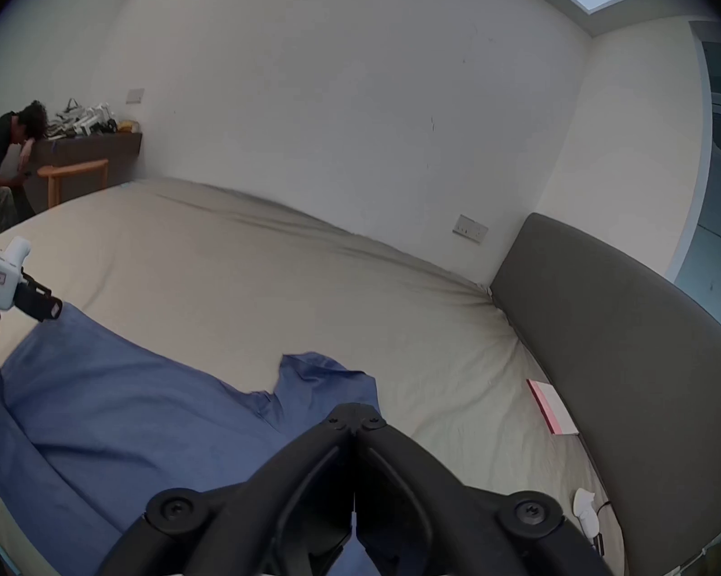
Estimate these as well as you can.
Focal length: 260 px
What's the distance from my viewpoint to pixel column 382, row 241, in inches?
50.3 in.
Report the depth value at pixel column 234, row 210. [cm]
96.5 cm.
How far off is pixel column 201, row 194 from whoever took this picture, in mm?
1014 mm.
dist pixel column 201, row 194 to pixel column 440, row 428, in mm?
1291 mm.
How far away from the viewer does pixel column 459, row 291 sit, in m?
1.112 m.
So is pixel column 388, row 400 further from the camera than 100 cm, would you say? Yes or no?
No.
